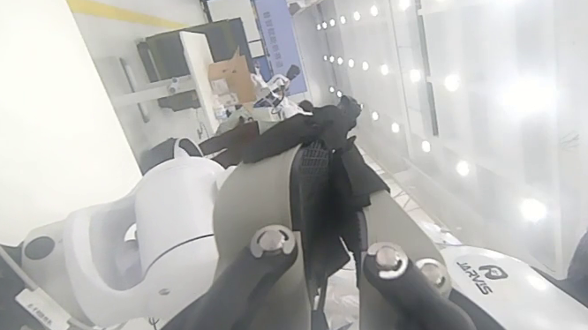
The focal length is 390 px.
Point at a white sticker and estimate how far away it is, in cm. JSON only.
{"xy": [54, 318], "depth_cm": 23.0}
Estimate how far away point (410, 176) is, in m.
7.660
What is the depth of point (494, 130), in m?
6.008
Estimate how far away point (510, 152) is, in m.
5.835
